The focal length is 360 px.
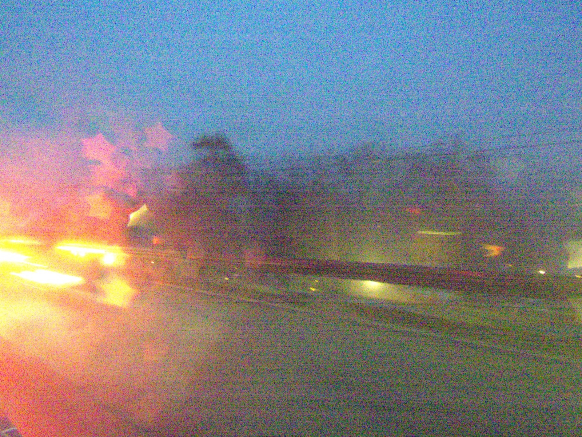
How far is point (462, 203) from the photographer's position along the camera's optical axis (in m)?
47.4

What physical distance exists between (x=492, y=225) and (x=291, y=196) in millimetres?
27837

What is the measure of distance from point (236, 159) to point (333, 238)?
19.2m

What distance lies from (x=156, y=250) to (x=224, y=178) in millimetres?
24120

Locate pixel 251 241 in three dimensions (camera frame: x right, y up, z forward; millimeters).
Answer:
(-3759, -2123, 34221)

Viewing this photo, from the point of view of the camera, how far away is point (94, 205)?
59.7 metres

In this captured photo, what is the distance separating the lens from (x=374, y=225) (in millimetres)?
52688

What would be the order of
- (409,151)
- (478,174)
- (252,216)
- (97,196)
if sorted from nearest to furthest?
(252,216)
(409,151)
(478,174)
(97,196)

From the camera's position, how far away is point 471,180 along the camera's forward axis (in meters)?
49.6

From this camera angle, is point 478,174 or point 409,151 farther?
point 478,174

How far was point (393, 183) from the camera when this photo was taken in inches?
2316

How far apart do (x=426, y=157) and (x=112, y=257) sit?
5178 centimetres

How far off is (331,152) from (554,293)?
55.4 metres

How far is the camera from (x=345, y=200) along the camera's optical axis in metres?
51.3

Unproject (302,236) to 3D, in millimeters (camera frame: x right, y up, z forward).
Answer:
(1445, -2260, 45784)

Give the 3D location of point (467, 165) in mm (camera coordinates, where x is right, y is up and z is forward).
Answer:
(22064, 6419, 47093)

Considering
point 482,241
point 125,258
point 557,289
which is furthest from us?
point 482,241

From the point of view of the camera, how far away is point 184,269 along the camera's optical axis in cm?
937

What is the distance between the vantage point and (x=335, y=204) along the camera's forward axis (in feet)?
162

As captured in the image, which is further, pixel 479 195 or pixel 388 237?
pixel 388 237

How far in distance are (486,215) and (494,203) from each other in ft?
8.30

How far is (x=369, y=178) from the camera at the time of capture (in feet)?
168

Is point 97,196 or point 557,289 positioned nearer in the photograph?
point 557,289
